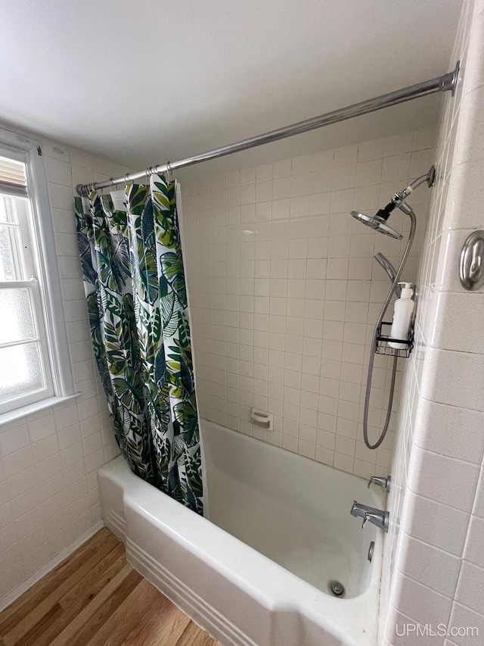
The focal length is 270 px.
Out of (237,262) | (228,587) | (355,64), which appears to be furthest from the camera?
(237,262)

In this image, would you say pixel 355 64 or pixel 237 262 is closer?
pixel 355 64

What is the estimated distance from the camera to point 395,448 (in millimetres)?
1209

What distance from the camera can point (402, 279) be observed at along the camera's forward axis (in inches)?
54.4

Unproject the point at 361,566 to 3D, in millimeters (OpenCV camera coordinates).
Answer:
(643, 1310, 1449)

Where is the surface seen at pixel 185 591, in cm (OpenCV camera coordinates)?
(-26, 123, 123)

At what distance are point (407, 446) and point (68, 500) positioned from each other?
1.77 m

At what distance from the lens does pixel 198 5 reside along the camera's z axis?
0.65m

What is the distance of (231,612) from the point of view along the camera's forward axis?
108cm

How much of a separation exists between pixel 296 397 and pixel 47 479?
1458 millimetres

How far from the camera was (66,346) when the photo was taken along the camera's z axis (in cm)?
145

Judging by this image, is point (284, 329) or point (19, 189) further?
point (284, 329)

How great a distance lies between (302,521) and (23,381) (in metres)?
1.82

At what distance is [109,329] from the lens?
1436 mm

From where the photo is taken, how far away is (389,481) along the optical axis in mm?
1264

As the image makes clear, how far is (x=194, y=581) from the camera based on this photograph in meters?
1.17

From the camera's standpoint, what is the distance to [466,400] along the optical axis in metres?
0.47

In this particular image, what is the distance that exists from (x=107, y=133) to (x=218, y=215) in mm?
770

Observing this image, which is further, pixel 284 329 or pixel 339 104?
pixel 284 329

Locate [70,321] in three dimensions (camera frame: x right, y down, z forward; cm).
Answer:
(-94, -1, 147)

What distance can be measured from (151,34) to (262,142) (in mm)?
419

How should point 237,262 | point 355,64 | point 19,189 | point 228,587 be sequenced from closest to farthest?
point 355,64 → point 228,587 → point 19,189 → point 237,262

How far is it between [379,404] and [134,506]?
1390 millimetres
